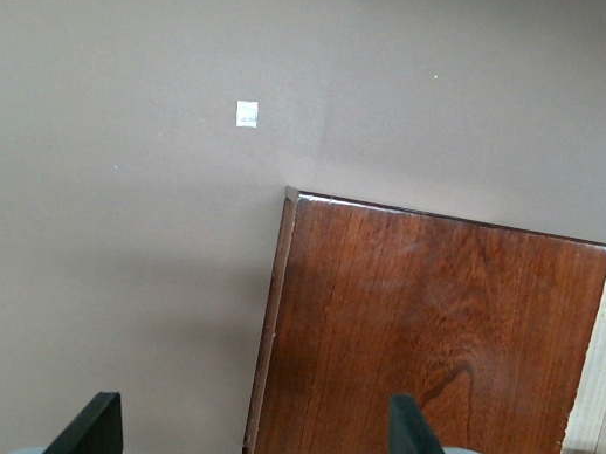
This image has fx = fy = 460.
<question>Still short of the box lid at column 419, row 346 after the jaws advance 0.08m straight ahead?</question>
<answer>yes</answer>
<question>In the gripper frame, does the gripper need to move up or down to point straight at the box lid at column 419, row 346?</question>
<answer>down</answer>
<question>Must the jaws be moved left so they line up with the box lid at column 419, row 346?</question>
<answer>no</answer>
